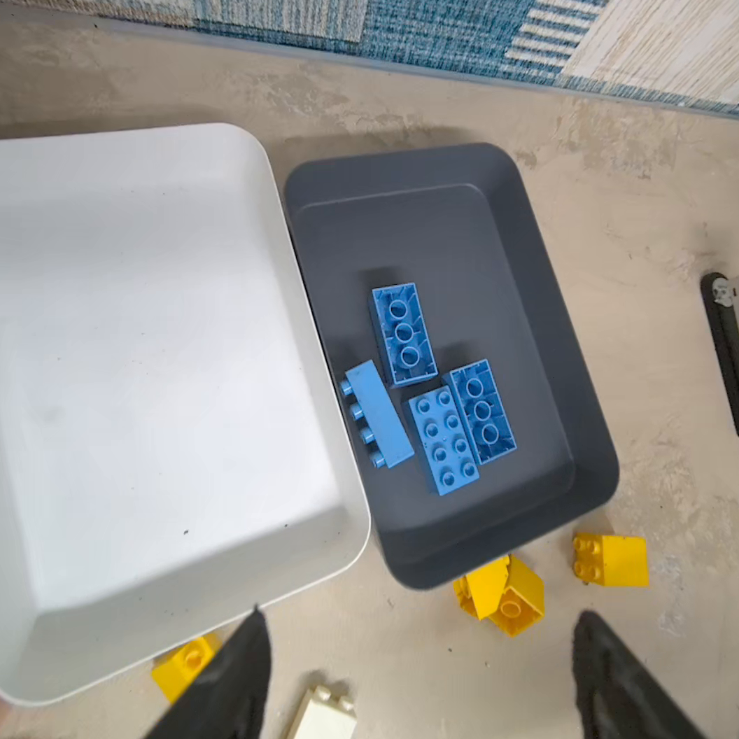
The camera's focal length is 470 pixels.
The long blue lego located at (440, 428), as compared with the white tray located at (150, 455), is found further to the right in the image.
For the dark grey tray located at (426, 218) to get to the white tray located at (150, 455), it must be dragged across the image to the left.
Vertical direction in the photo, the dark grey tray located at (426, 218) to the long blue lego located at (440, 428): down.
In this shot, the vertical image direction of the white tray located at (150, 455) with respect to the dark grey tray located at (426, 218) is down.
